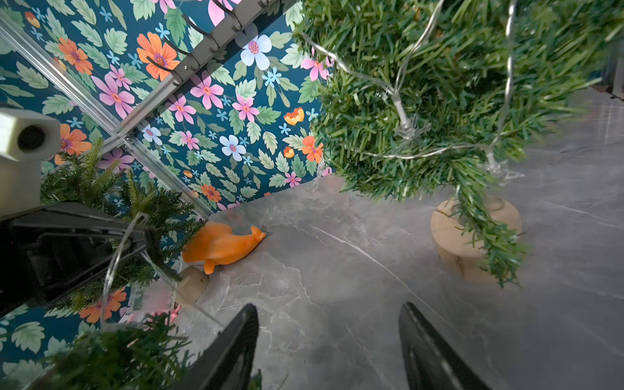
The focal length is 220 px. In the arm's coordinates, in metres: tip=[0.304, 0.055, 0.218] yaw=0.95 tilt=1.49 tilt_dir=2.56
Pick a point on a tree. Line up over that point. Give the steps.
Tree: pixel (423, 118)
Where the gripper would land: below the image
Offset right in the image ≈ 0.086 m
Offset up in the image ≈ 0.100 m
Image right, in the arm's axes = (cos(yaw), sin(yaw)) = (cos(0.95), sin(0.95)) = (0.582, 0.813)
Image up, in the arm's axes = (-sin(yaw), cos(yaw)) = (-0.813, 0.582)
Move = offset right · image right + offset up · image up = 0.086 · (0.582, 0.813) + 0.100 · (-0.813, 0.582) = (-0.031, 0.128) m
Goal = tip + move = (0.304, 0.055) + (-0.031, 0.128) = (0.273, 0.183) m
Distance to move = √((-0.031)² + 0.128²) = 0.132 m
Lined up before moving (within 0.02 m)? 0.132 ≥ 0.02, so no
